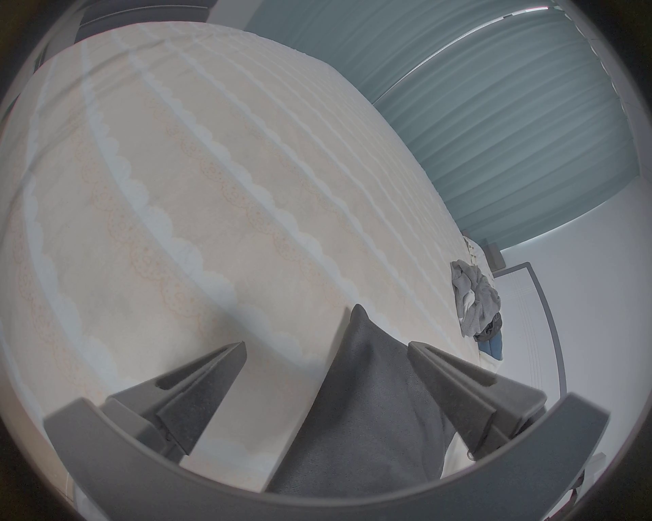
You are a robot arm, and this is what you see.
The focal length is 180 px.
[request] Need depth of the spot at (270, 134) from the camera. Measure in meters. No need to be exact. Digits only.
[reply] 0.17
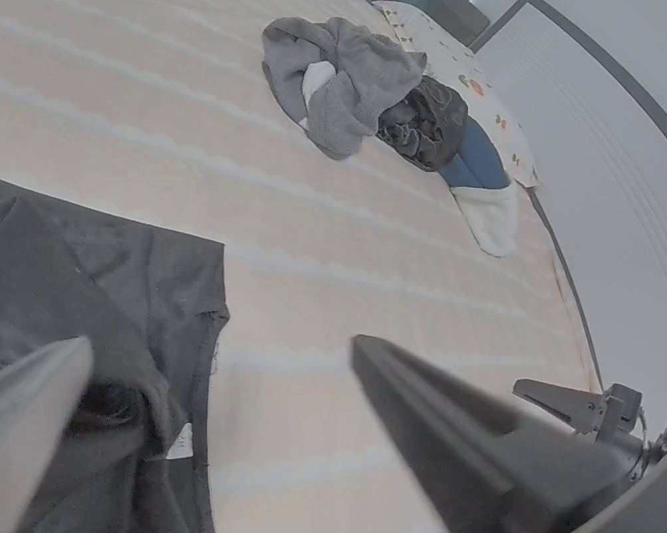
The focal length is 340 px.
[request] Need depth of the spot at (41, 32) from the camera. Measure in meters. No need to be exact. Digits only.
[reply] 0.18
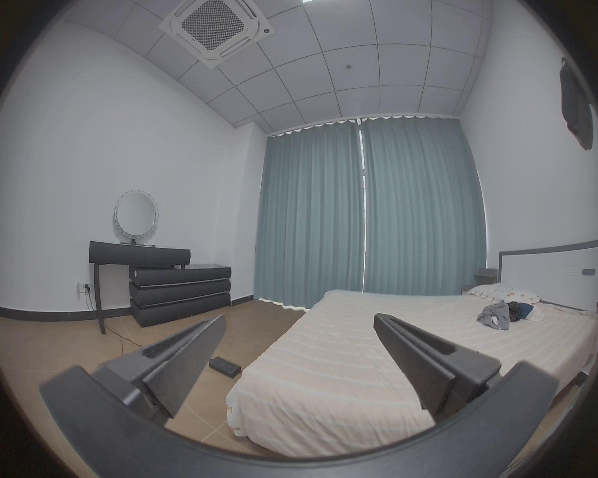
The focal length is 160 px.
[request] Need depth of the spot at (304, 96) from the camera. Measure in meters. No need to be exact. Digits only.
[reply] 1.77
